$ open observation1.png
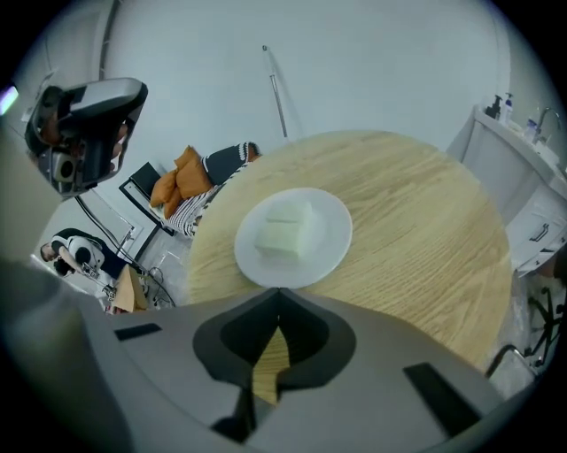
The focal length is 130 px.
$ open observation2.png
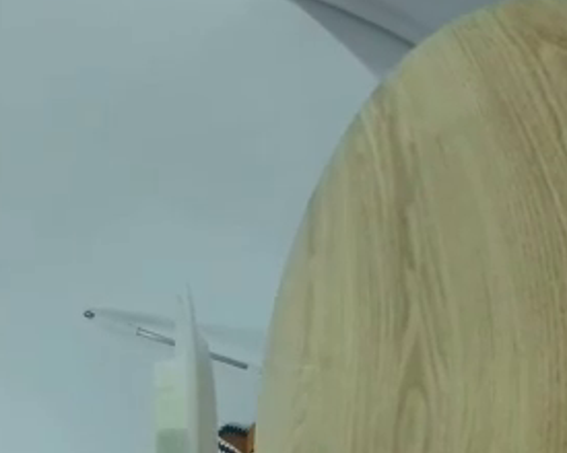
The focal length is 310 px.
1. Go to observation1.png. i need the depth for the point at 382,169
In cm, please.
19.0 centimeters, roughly.
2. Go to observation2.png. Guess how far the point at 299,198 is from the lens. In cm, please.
About 86.1 centimeters.
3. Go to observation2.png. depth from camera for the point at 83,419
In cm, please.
Roughly 74.2 centimeters from the viewpoint.
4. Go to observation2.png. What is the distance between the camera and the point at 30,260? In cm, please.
Its depth is about 68.9 centimeters.
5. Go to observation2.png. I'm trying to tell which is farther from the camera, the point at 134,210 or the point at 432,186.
Farther: the point at 134,210
